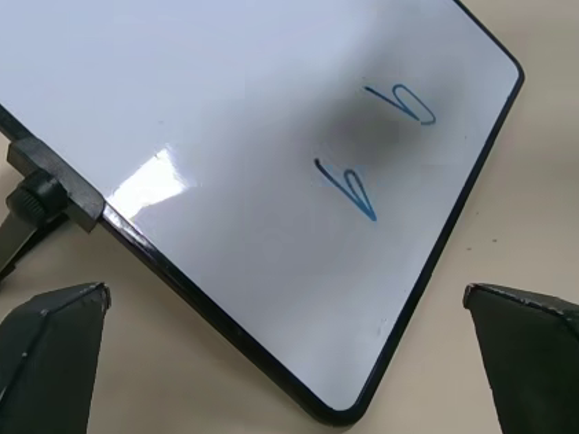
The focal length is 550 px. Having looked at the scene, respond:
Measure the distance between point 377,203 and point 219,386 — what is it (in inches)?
3.88

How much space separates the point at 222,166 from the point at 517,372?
131mm

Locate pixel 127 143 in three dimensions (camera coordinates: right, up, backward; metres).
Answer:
(-0.054, 0.024, -0.178)

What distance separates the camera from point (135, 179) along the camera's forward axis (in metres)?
0.17

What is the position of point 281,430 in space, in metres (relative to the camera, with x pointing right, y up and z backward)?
(-0.003, -0.072, -0.178)

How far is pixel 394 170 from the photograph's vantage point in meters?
0.25

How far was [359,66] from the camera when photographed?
0.27 m

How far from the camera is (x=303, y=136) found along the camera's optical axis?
225mm

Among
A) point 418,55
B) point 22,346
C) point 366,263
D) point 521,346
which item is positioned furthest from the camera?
point 418,55

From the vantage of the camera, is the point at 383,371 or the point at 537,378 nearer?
the point at 537,378

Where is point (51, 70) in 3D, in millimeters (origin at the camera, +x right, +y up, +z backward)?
(-78, 48, -176)

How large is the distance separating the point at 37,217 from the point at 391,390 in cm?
12.9

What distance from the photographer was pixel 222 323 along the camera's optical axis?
167 mm

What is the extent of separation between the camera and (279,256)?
19.1cm

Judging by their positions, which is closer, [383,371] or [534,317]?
[534,317]

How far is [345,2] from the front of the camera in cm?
28.8

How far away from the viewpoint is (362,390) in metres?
0.18

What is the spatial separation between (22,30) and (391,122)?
0.527ft

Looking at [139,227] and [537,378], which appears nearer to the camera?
[537,378]

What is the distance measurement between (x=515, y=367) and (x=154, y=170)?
12.8 cm

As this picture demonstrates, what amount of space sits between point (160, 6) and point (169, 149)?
67 mm

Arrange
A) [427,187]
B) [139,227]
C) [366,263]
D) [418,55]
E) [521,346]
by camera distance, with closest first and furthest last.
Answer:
[521,346] < [139,227] < [366,263] < [427,187] < [418,55]

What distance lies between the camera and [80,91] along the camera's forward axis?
6.99 inches
